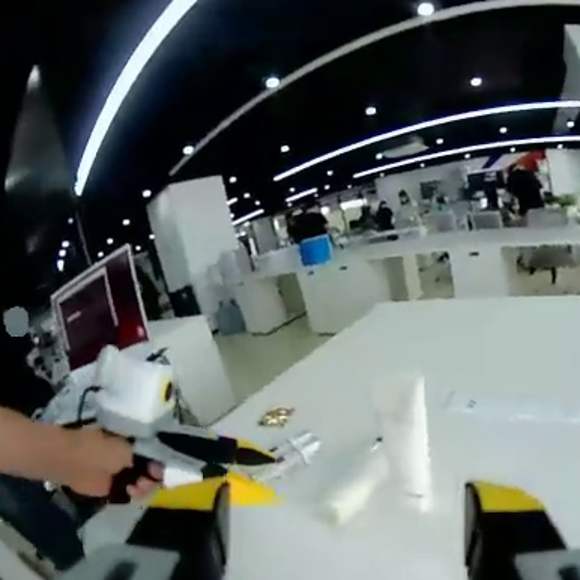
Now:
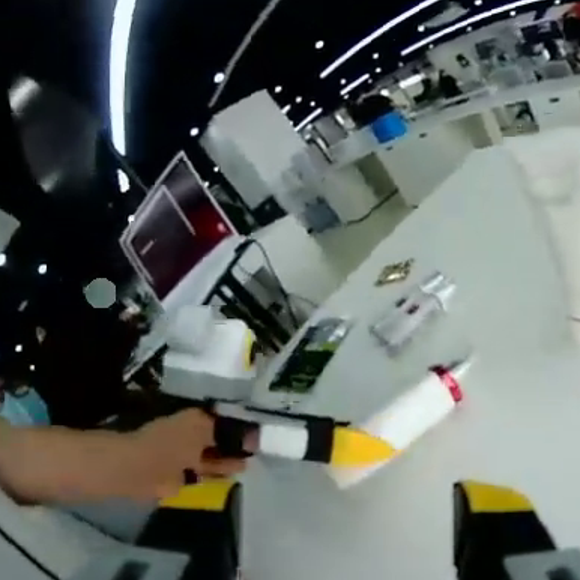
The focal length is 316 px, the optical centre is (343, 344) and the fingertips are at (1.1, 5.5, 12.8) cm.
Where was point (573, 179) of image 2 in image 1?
[402, 405]
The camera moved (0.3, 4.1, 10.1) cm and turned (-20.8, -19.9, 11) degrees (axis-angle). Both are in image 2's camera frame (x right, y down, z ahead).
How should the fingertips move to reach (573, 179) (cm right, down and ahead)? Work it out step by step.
Same point in image 1: (402, 405)
Lens distortion: too large to triangulate
Depth ≈ 13.4 cm
Right of the camera ≈ 14.0 cm
Down from the camera ≈ -10.1 cm
Offset = (right, down, depth) - fingertips = (14.0, -10.1, 13.4) - (1.1, 5.5, 12.8) = (12.9, -15.6, 0.6) cm
Between the fingers? no
